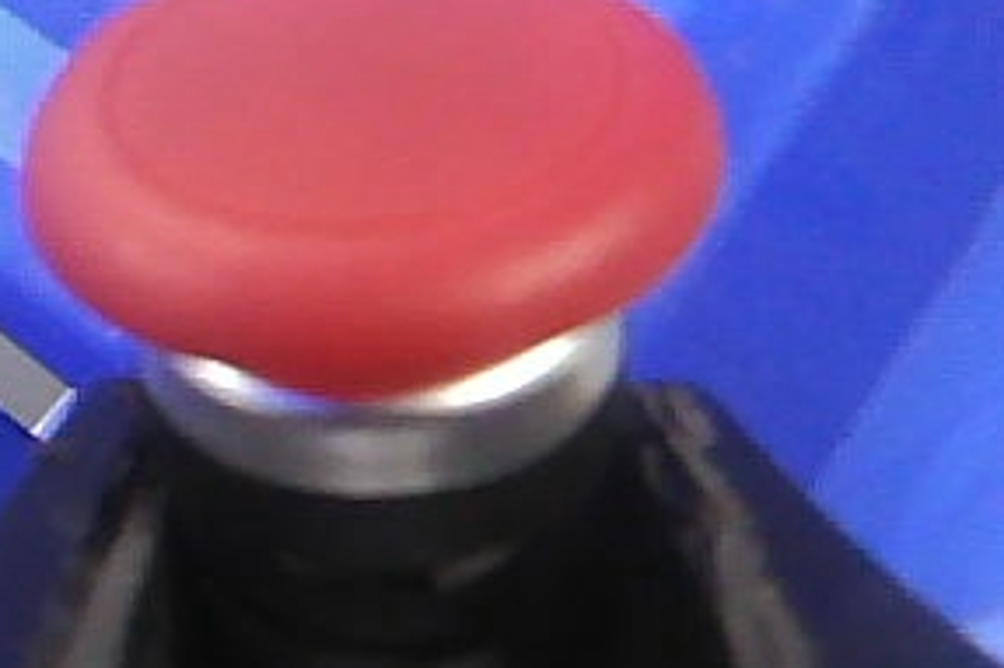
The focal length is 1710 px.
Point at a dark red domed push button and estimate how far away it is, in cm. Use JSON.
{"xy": [348, 169], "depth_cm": 9.1}
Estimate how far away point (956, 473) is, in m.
0.257
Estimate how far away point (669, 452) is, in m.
0.105
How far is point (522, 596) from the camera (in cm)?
10.2
